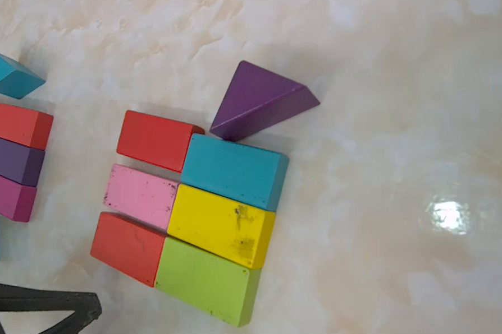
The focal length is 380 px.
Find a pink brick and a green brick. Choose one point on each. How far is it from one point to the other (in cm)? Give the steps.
Pink brick: pixel (140, 195), depth ≈ 24.9 cm
Green brick: pixel (207, 282), depth ≈ 21.4 cm
Gap in the image plane ≈ 6.3 cm
Depth gap = 24.9 - 21.4 = 3.5 cm
Straight-line distance = √(gap in the image plane² + depth gap²) = √(6.3² + 3.5²) = 7.2 cm
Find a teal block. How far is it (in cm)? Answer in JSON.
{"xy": [241, 172], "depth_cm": 21.4}
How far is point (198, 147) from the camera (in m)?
0.23
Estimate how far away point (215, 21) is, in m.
0.26
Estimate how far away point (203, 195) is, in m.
0.22
